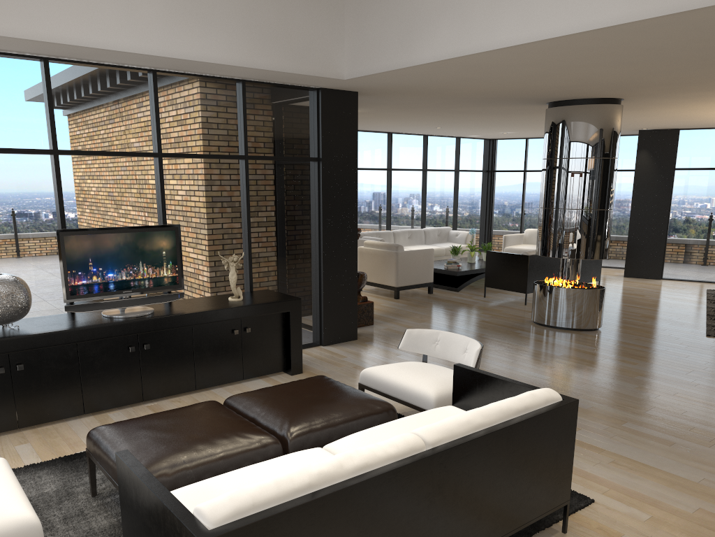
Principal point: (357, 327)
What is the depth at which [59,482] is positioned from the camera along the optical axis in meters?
3.76

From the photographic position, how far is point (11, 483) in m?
2.87

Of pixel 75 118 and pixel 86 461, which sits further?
pixel 75 118

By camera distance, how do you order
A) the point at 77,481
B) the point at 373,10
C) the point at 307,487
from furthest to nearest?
the point at 373,10 > the point at 77,481 > the point at 307,487

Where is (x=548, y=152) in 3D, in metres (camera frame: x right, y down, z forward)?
(2.33, -2.13, 7.51)

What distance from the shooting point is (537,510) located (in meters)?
3.05

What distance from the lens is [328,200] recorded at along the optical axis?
6608mm

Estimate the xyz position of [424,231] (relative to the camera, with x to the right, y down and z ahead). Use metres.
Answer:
(1.38, -2.00, 12.76)

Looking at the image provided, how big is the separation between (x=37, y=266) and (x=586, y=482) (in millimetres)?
4476

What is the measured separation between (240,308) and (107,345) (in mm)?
1141

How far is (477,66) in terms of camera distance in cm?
509

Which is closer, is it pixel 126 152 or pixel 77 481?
pixel 77 481

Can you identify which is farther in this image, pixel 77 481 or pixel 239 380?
pixel 239 380

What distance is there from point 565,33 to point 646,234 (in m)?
8.67

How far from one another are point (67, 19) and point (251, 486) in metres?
3.84

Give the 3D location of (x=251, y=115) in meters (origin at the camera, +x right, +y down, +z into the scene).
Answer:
(-1.03, -2.06, 5.99)

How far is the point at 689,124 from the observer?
1032 centimetres

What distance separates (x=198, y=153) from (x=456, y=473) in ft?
14.1

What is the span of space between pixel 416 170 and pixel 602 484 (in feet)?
32.3

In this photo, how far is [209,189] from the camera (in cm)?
586

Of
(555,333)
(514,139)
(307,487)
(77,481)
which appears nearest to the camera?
(307,487)

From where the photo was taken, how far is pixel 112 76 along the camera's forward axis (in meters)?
5.15

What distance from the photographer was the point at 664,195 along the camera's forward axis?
37.3ft
